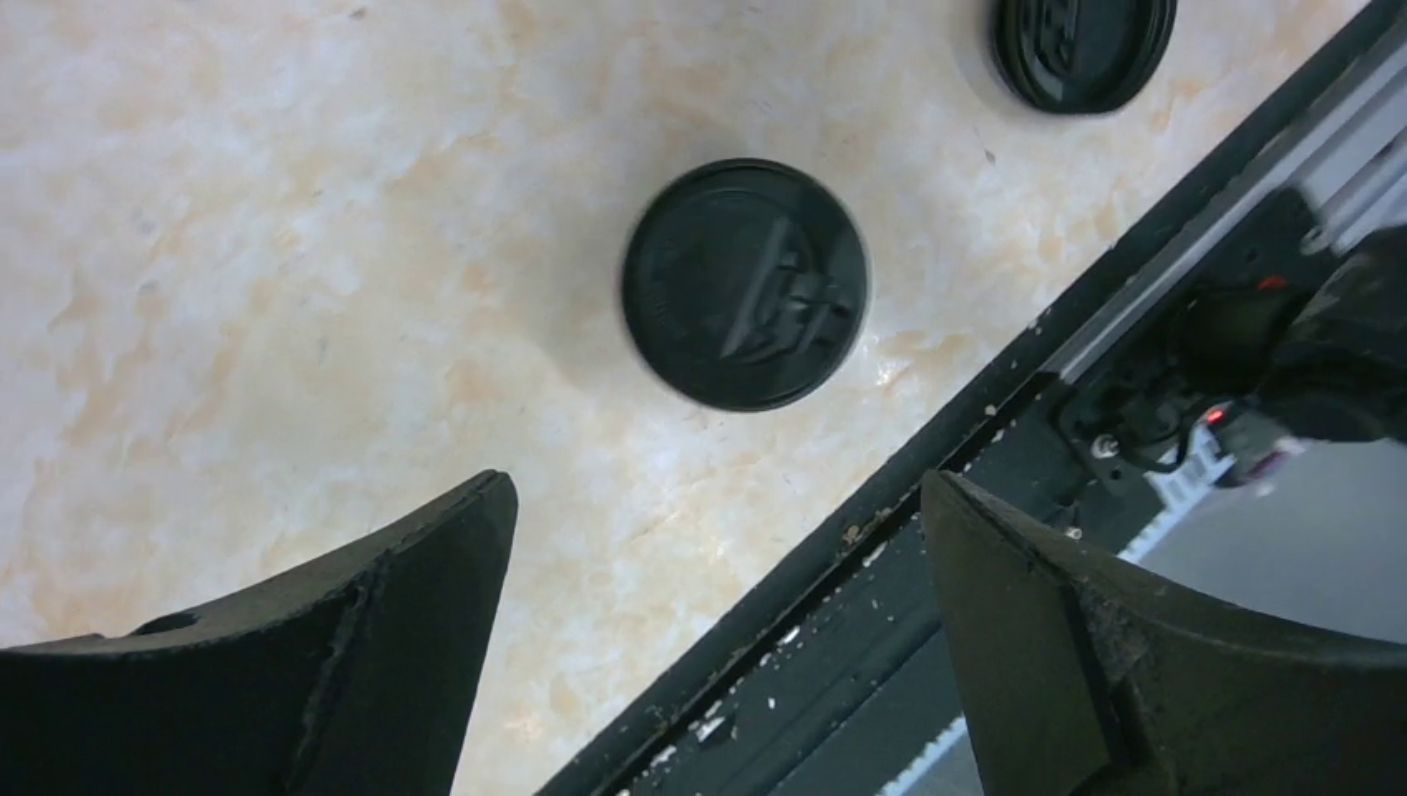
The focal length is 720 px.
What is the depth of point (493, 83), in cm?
31.3
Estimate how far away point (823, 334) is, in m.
0.258
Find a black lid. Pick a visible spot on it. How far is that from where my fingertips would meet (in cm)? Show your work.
Where the fingertips would meet: pixel (715, 491), depth ≈ 14.9 cm
Black lid: pixel (745, 286), depth ≈ 25.0 cm
Ahead = object depth - fingertip depth = 25.0 - 14.9 = 10.1 cm
Right of the fingertips ≈ 1.0 cm
Down from the fingertips ≈ -5.8 cm
Straight-line distance = sqrt(ahead^2 + right^2 + down^2) = sqrt(10.1^2 + 1.0^2 + (-5.8)^2) = 11.7 cm
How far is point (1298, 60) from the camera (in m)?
0.409
